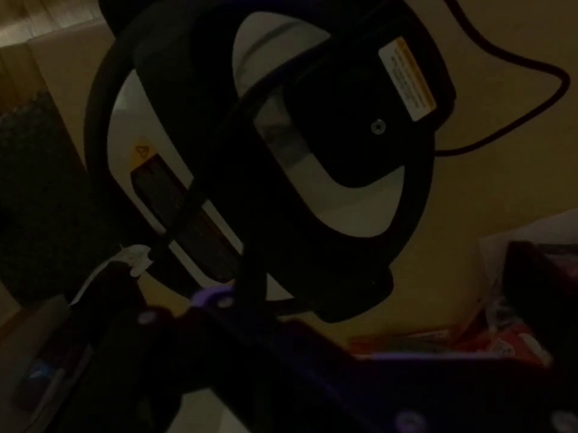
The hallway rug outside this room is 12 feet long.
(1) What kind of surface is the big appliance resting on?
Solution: It rests on a plain tan or brownish surface that looks dim in the low light.
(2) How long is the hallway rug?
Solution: 12 feet
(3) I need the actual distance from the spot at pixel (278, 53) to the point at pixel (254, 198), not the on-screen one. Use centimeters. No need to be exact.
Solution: Around 10 centimeters
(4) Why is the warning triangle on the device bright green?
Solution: The warning triangle is not green; it is on an orange-yellow label.
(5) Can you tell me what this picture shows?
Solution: A dimly lit view from above of a black and pale grey appliance with a dark cord and warning labels, with some red packaging nearby and a dark gripper along the bottom edge.
